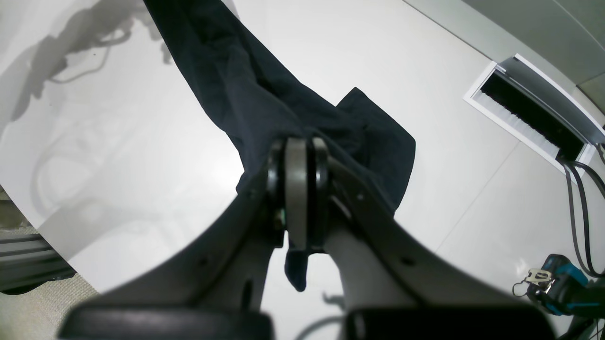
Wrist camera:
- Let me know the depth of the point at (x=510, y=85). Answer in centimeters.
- 45.2cm
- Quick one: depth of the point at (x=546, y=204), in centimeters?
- 43.3cm
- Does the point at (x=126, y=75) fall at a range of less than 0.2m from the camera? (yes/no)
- no
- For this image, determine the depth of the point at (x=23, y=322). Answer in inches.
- 42.5in
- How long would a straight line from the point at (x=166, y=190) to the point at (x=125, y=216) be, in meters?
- 0.080m
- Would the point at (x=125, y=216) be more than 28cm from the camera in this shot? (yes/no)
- yes
